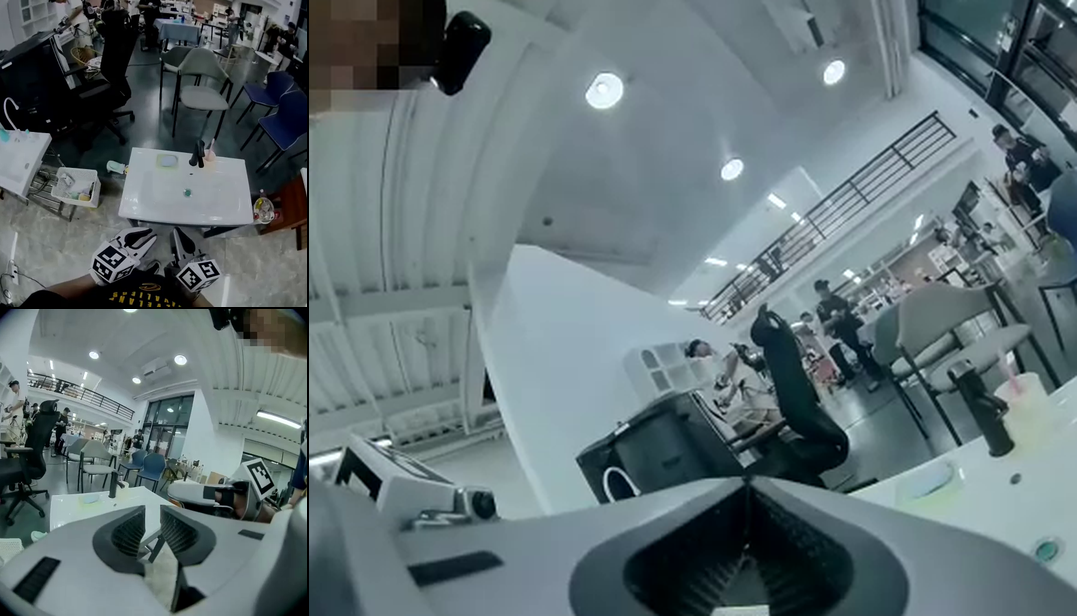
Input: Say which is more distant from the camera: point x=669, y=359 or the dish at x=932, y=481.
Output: point x=669, y=359
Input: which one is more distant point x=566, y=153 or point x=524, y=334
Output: point x=566, y=153
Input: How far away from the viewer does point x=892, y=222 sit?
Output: about 4.81 metres
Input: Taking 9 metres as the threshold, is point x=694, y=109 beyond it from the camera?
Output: no
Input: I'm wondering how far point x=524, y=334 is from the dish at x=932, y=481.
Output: about 2.06 metres
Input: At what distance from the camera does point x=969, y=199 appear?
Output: about 4.14 metres
